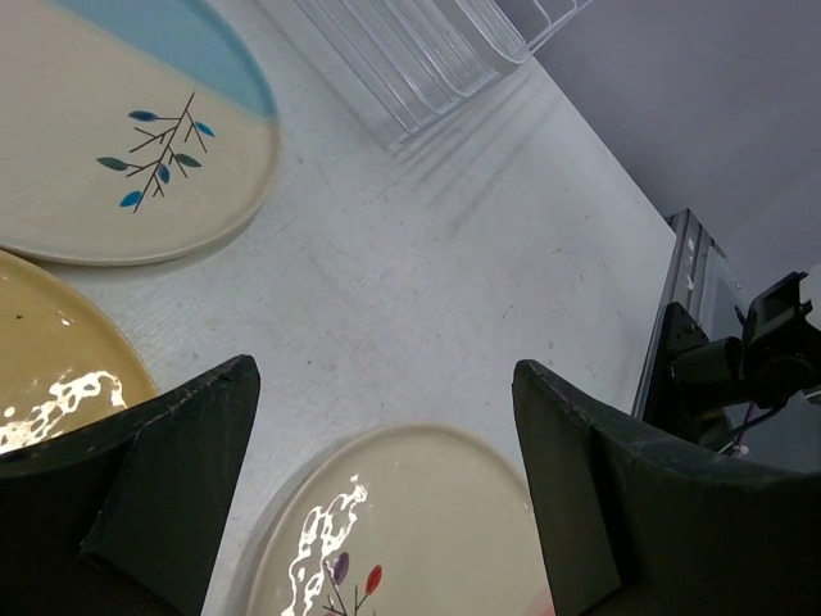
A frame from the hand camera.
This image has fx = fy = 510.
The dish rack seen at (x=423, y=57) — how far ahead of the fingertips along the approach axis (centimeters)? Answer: 38.9 centimeters
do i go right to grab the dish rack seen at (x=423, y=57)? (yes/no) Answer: Yes
